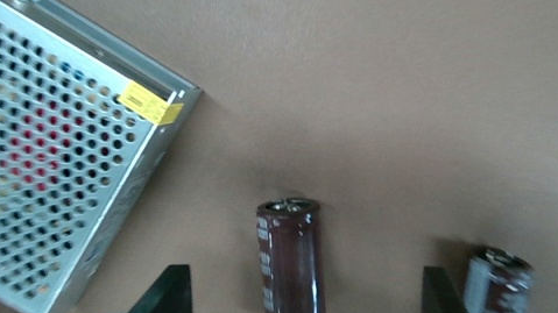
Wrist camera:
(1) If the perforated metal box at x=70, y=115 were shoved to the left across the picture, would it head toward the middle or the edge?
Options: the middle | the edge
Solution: the edge
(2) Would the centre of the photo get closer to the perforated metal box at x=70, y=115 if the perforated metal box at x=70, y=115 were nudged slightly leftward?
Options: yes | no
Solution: no
